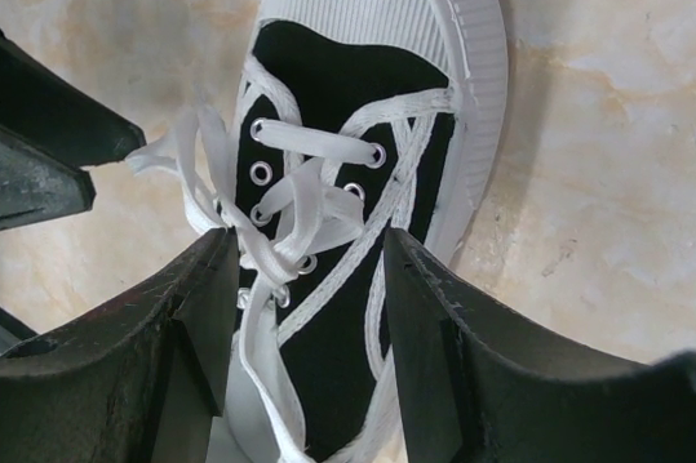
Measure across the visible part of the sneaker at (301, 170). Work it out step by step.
Physical size ≈ 11.2 cm
Edges: (175, 125), (464, 230)
Size in pixels = √((464 − 175)² + (230 − 125)²) = 307 px
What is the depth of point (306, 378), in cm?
19.1
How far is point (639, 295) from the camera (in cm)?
19.2
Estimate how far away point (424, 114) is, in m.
0.18
